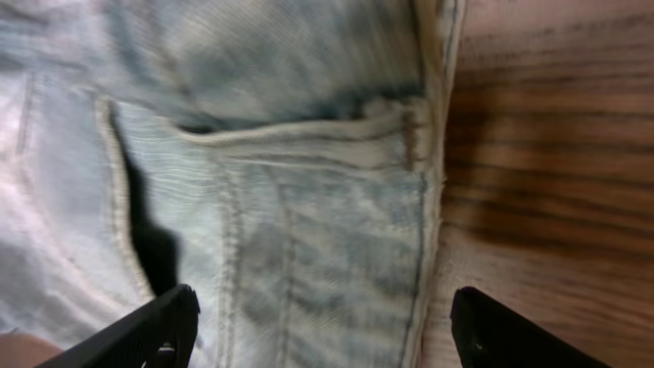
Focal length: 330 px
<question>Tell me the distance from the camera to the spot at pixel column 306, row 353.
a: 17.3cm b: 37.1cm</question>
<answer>a</answer>
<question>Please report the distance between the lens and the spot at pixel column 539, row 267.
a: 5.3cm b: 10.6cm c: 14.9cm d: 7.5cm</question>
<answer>b</answer>
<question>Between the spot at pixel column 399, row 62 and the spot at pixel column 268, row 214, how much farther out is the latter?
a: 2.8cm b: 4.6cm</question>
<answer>b</answer>
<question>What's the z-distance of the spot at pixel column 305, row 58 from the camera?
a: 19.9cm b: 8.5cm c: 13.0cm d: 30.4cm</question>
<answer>c</answer>
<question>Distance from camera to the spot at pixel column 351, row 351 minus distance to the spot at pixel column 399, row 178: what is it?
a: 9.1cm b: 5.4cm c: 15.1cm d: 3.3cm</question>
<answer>d</answer>
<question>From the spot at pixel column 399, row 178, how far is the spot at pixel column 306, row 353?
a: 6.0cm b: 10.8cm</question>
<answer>b</answer>
